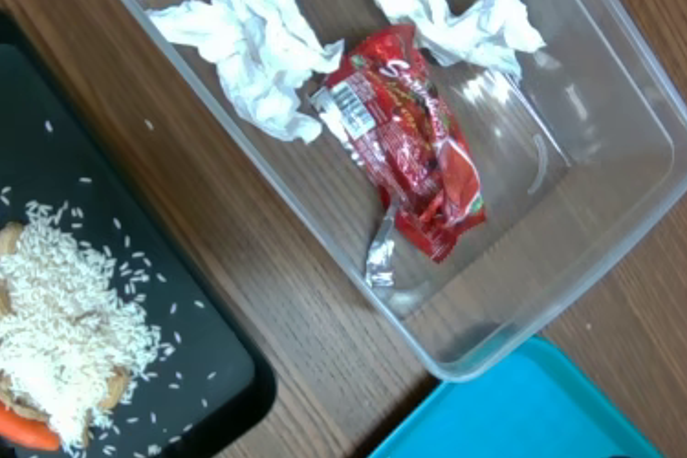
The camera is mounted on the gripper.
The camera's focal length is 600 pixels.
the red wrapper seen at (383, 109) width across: 6.1 centimetres
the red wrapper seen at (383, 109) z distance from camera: 34.7 centimetres
